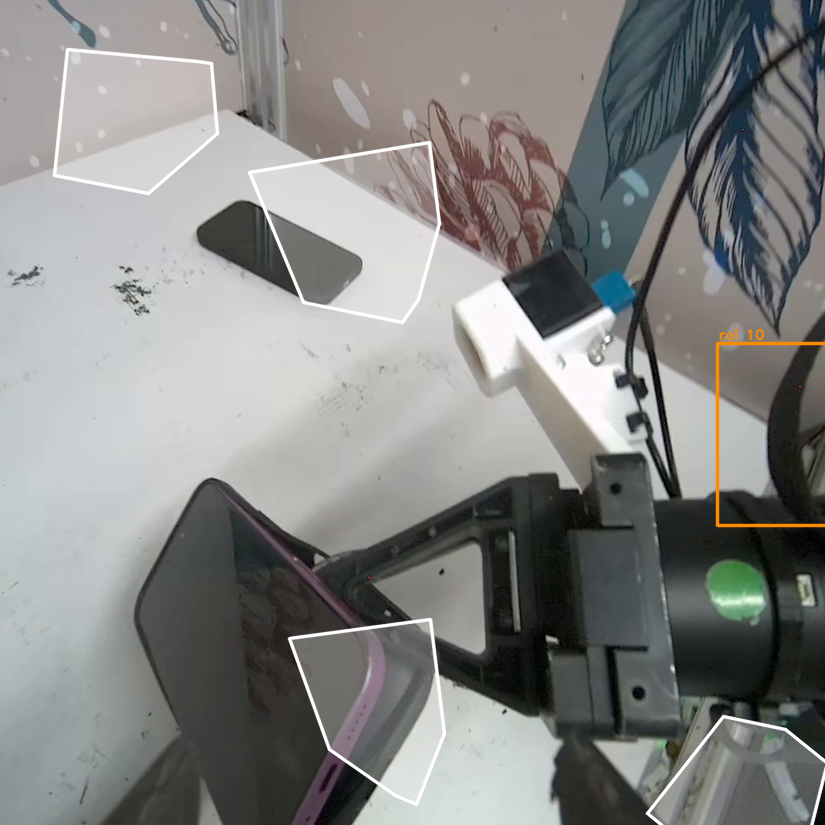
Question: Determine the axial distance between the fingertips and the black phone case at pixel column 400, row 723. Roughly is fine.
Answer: 5 centimeters.

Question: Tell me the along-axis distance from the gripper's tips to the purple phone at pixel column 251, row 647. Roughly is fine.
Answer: 8 centimeters.

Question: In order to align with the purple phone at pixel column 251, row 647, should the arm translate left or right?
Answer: Left.

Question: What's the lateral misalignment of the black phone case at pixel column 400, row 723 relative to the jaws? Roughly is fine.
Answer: 1 centimeter to the right.

